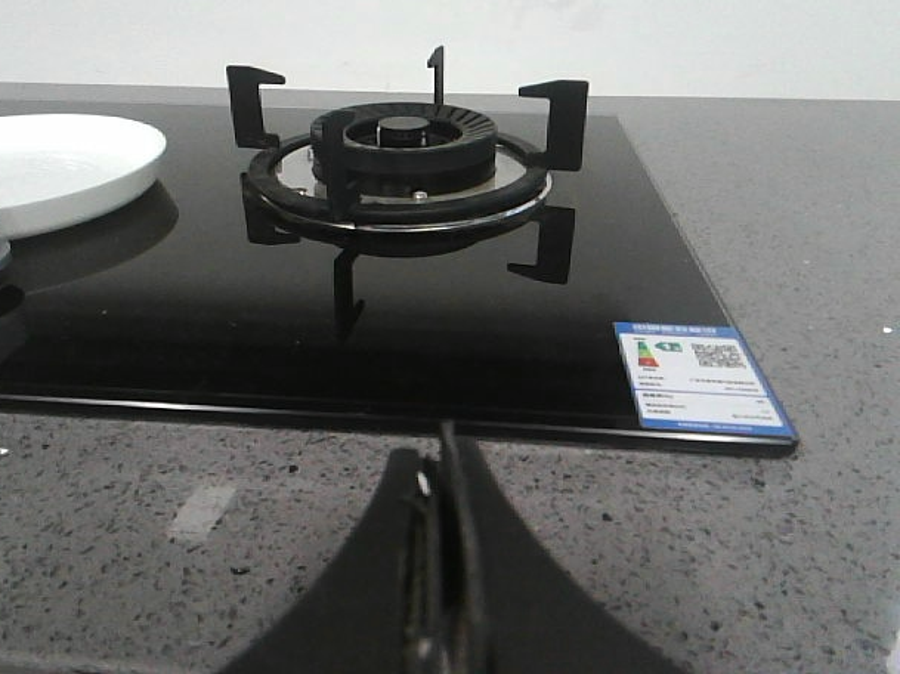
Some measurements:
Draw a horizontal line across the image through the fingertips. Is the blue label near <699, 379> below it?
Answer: No.
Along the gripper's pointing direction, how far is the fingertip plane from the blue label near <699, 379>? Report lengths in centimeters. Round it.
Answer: The blue label near <699, 379> is 13 centimeters ahead.
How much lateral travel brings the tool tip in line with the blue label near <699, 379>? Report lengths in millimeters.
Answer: It's 91 millimeters to the right.
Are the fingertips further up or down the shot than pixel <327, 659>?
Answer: The fingertips are further up in the shot.
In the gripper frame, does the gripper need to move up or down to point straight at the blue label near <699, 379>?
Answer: It's down in the gripper's frame.
